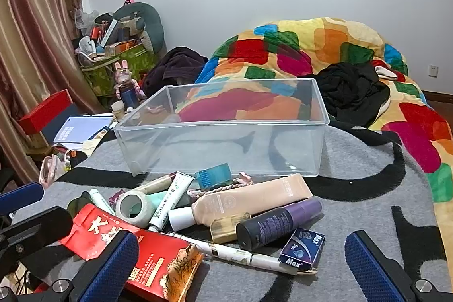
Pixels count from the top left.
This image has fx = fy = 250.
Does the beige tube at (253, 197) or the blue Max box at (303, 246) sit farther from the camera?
The beige tube.
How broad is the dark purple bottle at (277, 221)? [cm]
Approx. 2.5 centimeters.
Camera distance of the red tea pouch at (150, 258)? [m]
Approx. 0.173 meters.
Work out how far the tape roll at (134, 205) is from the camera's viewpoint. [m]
Approx. 0.246 meters.
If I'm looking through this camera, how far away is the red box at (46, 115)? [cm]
Approx. 88.6 centimeters.
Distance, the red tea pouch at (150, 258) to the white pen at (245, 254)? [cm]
Approx. 7.7 centimeters.
